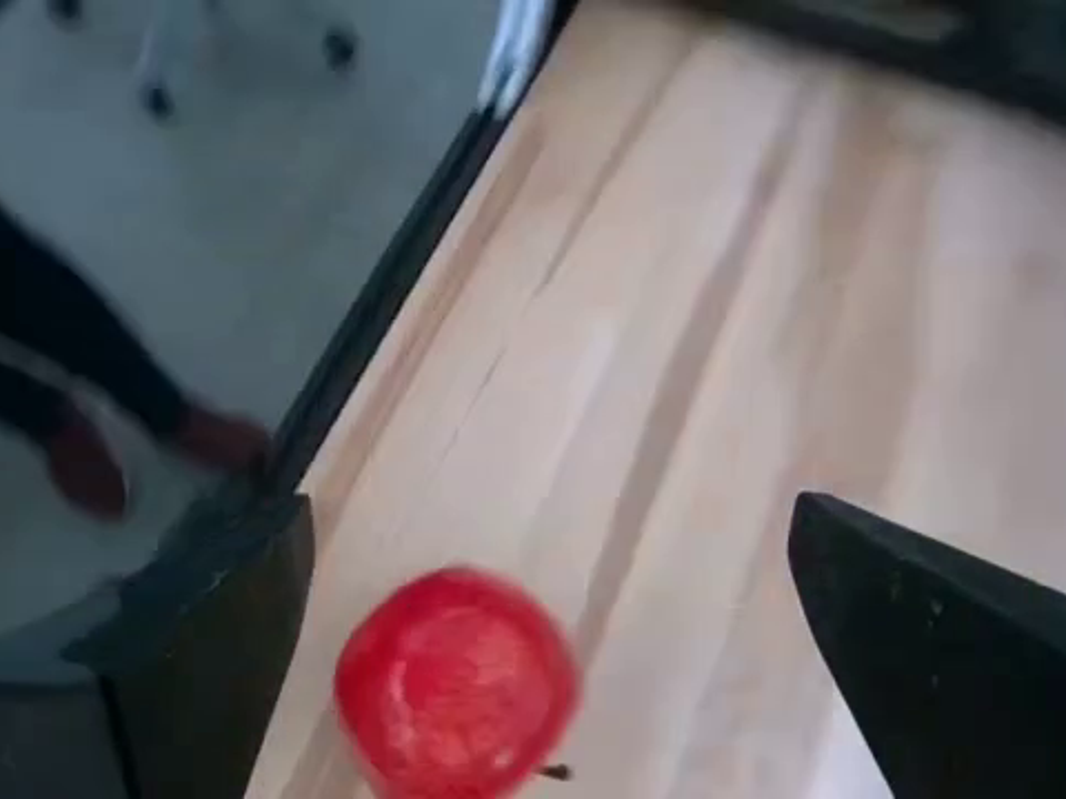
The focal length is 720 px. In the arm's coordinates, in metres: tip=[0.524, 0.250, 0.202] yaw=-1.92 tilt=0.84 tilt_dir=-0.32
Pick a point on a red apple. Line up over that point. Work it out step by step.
Red apple: pixel (458, 675)
Spot straight below the gripper: (527, 653)
Offset right in the picture: about -0.021 m
Offset up in the picture: about -0.007 m
Picture right, in the arm's axes = (cos(yaw), sin(yaw)) = (cos(-1.92), sin(-1.92)) = (-0.342, -0.940)
Picture up, in the arm's axes = (-sin(yaw), cos(yaw)) = (0.940, -0.342)
Move = offset right * picture right + offset up * picture up = -0.021 * (-0.342, -0.940) + (-0.007) * (0.940, -0.342) = (0.001, 0.022) m
Goal = tip + move = (0.524, 0.250) + (0.001, 0.022) = (0.525, 0.272) m
Length of the move = sqrt(0.001^2 + 0.022^2) = 0.022 m
Lined up before the move (within 0.02 m)? 0.022 >= 0.02, so no
